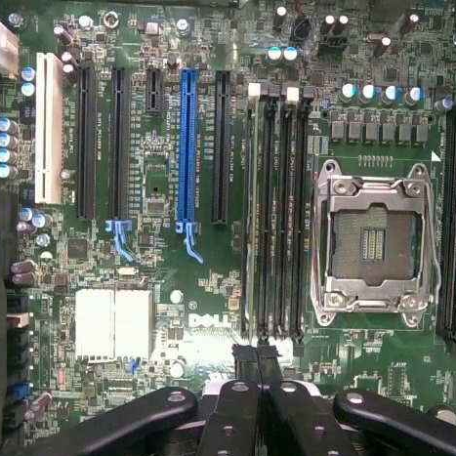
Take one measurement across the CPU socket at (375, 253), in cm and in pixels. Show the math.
Real size: about 8.3 cm
Opposite edges: (375, 311), (376, 177)
Size in the image = sqrt((376 - 375)^2 + (311 - 177)^2) = 134 px
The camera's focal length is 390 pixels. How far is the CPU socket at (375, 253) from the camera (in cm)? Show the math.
Depth = focal length * real size / size in the image = 390 * 8.3 / 134 = 24.2 cm
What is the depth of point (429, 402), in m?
0.248
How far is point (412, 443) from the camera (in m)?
0.086
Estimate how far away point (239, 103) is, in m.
0.236
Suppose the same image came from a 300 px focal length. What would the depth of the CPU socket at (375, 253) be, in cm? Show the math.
Depth = focal length * real size / size in the image = 300 * 8.3 / 134 = 18.6 cm
